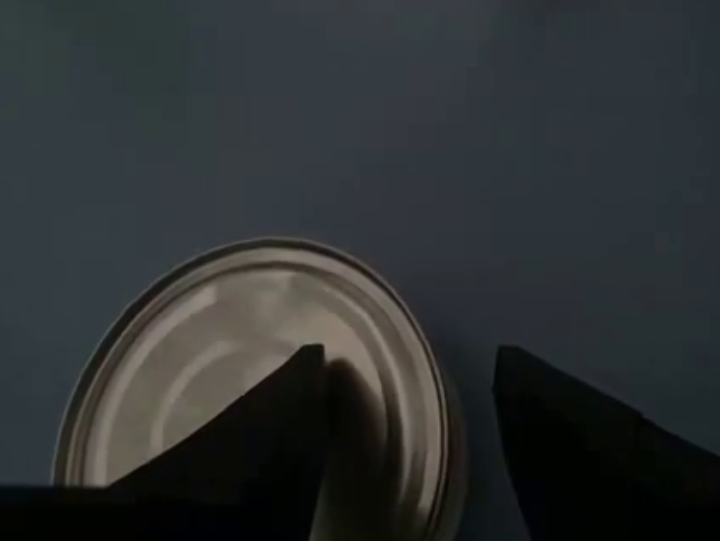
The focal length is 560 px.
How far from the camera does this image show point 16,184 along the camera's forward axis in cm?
21.2

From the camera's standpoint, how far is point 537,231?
142 mm

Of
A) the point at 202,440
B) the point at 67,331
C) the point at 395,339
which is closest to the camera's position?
the point at 202,440

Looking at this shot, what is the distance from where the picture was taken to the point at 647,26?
0.157m

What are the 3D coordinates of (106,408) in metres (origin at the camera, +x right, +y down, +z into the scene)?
(-0.057, 0.031, 0.125)

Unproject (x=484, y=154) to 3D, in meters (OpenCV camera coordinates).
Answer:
(0.035, -0.032, 0.156)

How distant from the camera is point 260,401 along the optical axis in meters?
0.077

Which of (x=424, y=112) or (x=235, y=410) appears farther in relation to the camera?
(x=424, y=112)

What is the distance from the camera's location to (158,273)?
6.81 inches

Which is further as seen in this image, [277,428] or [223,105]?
[223,105]

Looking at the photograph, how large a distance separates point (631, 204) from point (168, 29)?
0.185 metres

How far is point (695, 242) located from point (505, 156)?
2.03 inches

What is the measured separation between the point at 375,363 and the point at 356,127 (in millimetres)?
89

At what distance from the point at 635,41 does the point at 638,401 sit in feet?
0.331

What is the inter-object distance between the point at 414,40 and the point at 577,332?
0.355ft

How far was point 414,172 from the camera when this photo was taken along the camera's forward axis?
0.527 feet

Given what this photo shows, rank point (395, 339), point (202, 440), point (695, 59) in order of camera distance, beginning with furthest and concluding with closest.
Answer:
point (695, 59) > point (395, 339) > point (202, 440)

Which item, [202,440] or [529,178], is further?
[529,178]

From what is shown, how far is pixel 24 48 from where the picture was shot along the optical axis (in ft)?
0.812

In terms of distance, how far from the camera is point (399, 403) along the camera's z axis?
106 millimetres

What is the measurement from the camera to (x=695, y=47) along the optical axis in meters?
0.149

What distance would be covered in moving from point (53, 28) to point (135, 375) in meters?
0.199

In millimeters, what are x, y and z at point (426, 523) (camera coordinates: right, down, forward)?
(12, 44, 98)
